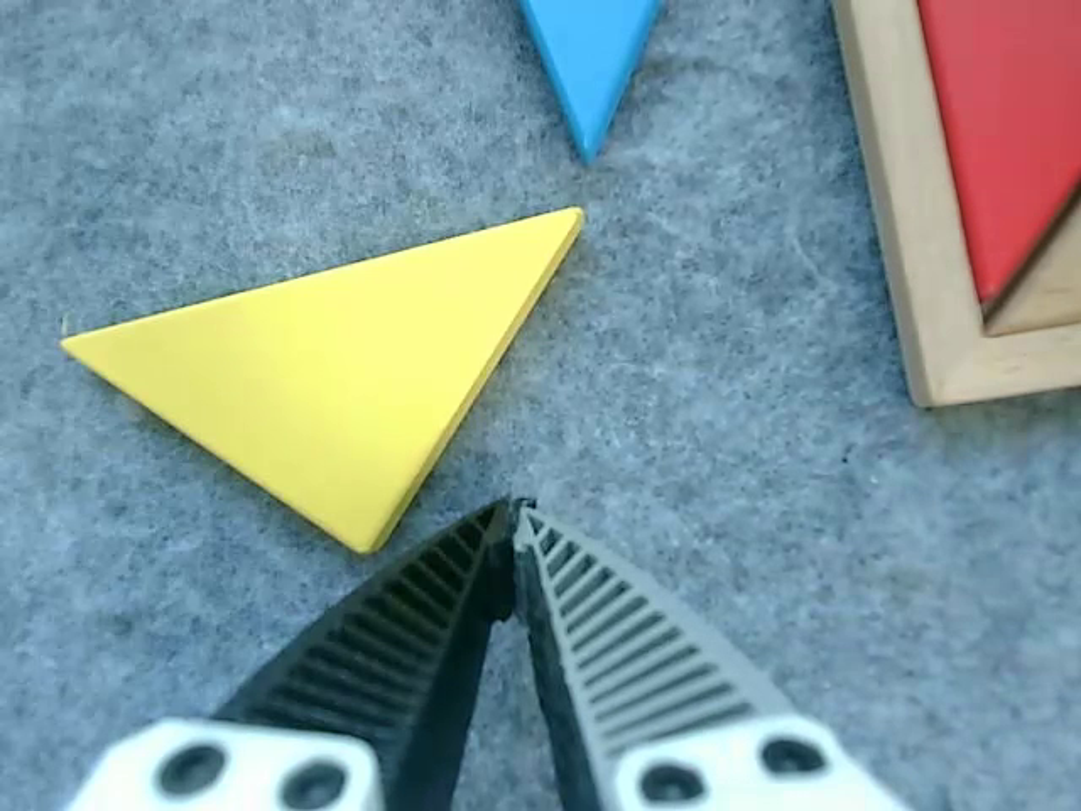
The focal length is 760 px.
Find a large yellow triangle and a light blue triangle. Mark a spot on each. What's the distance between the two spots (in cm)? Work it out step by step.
Large yellow triangle: pixel (331, 381), depth ≈ 12.5 cm
Light blue triangle: pixel (592, 41), depth ≈ 12.4 cm
Offset in the image plane ≈ 6.9 cm
Depth offset = 12.5 - 12.4 = 0.1 cm
Distance = √(offset in the image plane² + depth offset²) = √(6.9² + 0.1²) = 6.9 cm
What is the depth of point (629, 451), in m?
0.127
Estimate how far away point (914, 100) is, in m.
0.117
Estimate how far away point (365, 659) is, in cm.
8.9
